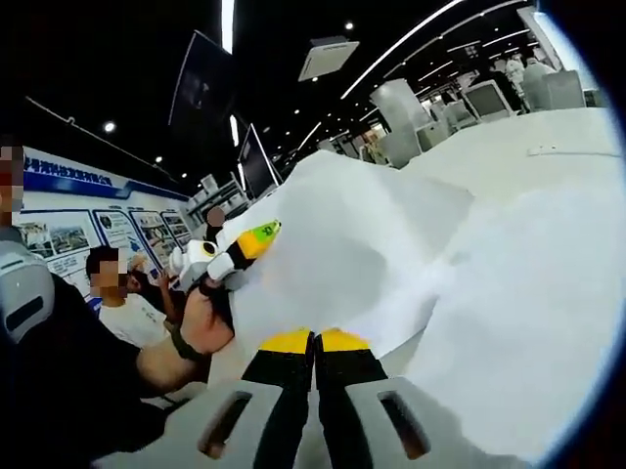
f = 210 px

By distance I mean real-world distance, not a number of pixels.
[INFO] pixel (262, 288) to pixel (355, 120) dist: 18.3 feet.
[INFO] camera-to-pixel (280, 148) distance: 17.1 feet.
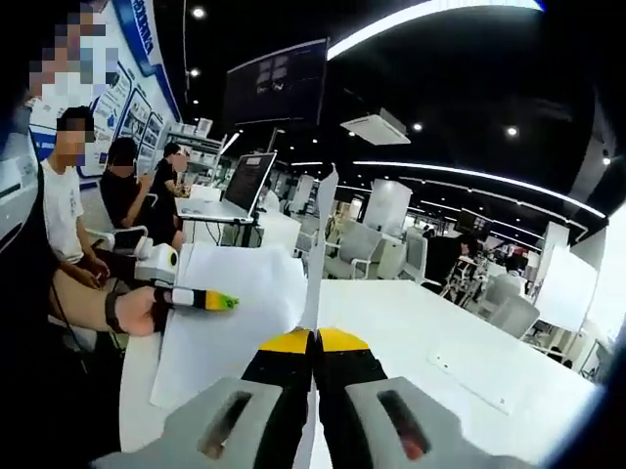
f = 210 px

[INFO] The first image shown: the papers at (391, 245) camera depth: 0.5 feet.
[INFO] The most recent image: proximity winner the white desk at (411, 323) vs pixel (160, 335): Pixel (160, 335).
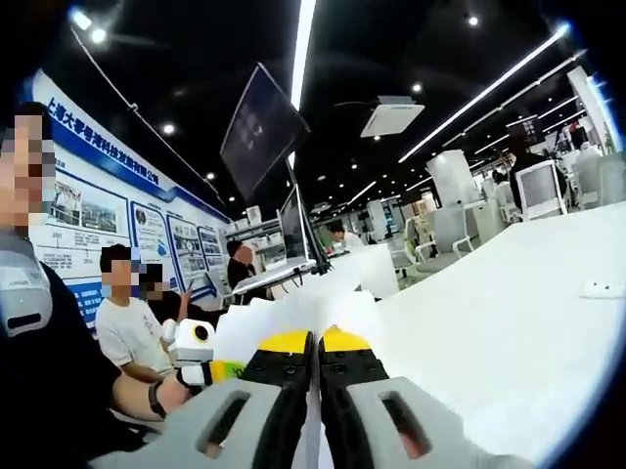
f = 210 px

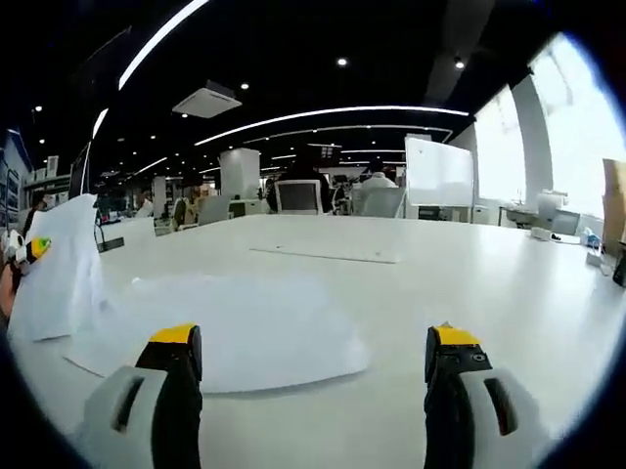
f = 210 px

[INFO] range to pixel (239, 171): 17.1 feet.
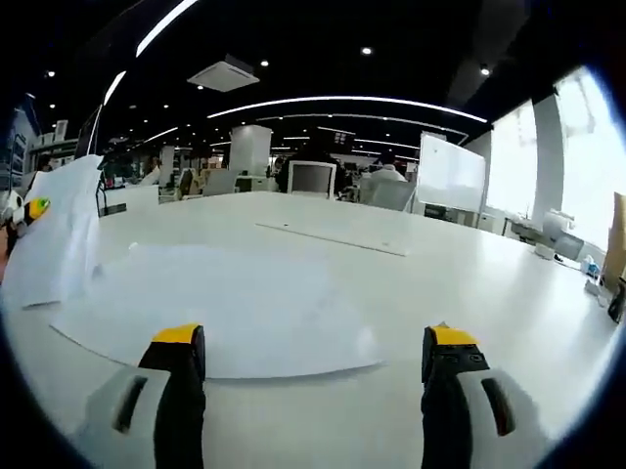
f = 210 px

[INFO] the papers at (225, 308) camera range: 0.5 feet.
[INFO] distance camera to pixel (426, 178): 4.9 feet.
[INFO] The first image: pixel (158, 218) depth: 8.7 feet.
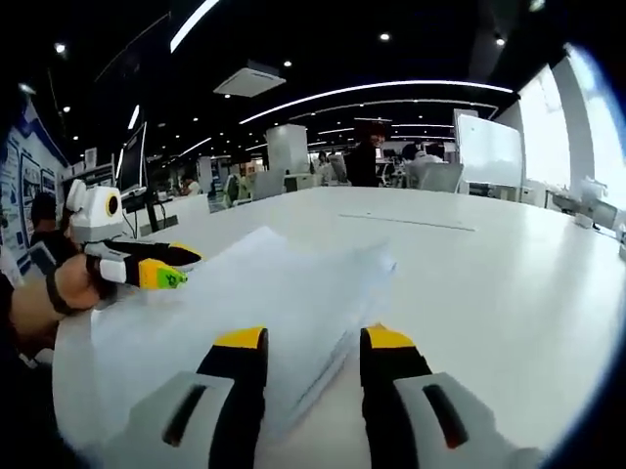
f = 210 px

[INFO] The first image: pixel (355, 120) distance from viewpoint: 15.4 feet.
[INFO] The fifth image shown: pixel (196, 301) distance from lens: 0.5 feet.
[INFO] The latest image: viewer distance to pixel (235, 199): 8.0 feet.
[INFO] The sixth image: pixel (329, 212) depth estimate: 1.7 feet.
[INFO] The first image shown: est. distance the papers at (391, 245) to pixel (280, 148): 18.6 feet.
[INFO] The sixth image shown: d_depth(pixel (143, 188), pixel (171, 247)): 0.9 feet.
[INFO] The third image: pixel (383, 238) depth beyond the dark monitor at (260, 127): 13.7 feet.
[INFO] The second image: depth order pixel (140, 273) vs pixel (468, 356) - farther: Pixel (468, 356).
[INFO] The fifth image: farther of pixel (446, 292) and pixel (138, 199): Pixel (138, 199).
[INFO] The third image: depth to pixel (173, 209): 8.2 feet.
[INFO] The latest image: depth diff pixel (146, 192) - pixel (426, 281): 1.2 feet.
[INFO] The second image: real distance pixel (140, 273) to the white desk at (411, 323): 2.2 feet.
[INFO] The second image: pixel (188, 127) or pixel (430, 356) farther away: Pixel (188, 127).
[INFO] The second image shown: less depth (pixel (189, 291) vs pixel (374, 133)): Pixel (189, 291).
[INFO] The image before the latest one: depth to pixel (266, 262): 0.8 feet.
